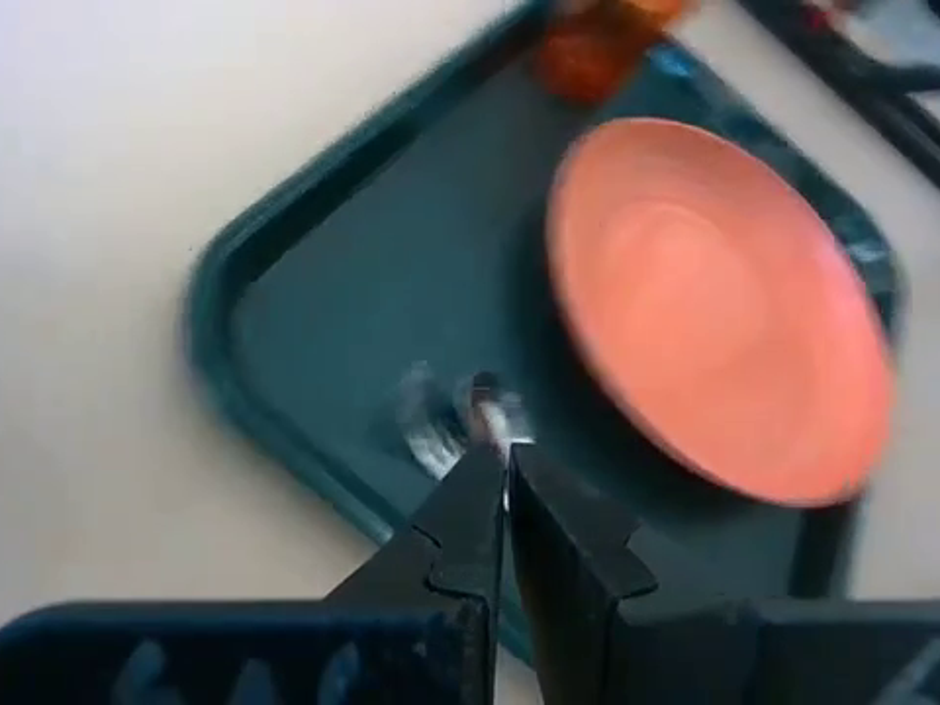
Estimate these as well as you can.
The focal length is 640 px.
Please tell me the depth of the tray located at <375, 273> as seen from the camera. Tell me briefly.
Roughly 34.1 cm.
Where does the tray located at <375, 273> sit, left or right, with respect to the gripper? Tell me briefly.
That's left.
